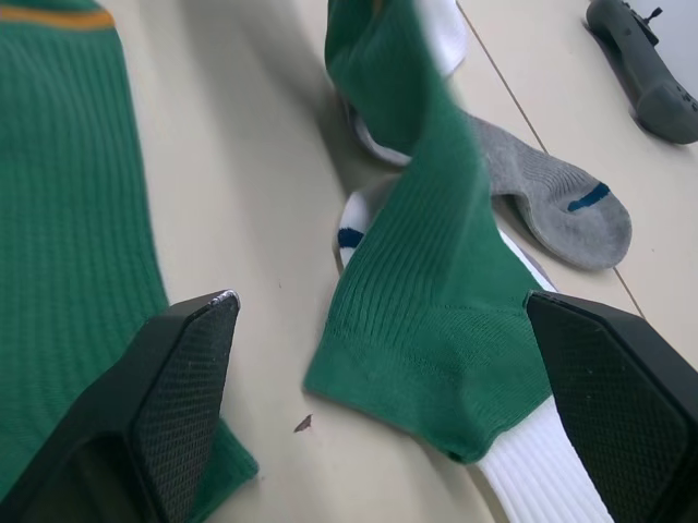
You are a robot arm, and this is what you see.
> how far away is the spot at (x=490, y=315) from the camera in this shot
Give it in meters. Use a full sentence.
The depth of the spot at (x=490, y=315) is 0.16 m.
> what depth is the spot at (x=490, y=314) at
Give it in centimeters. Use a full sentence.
Seen from the camera, the spot at (x=490, y=314) lies at a depth of 16 cm.
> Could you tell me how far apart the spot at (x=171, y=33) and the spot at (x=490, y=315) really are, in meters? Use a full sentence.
Going straight from the spot at (x=171, y=33) to the spot at (x=490, y=315) covers 0.18 m.
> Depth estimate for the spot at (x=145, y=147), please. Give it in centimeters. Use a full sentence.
Measured from the camera, the spot at (x=145, y=147) is 15 cm away.
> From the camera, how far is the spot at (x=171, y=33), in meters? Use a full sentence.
The distance from the camera to the spot at (x=171, y=33) is 0.19 m.
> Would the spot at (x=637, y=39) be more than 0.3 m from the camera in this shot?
Yes.
